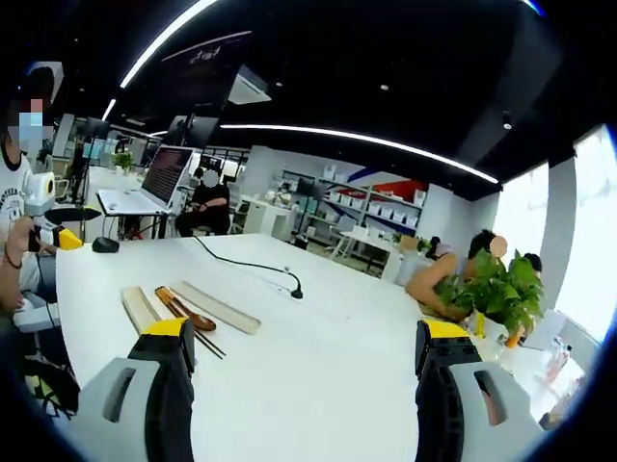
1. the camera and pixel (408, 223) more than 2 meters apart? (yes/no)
yes
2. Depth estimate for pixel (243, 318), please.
0.40 meters
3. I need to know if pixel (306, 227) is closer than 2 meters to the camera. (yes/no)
no
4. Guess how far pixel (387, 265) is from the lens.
2.60 meters
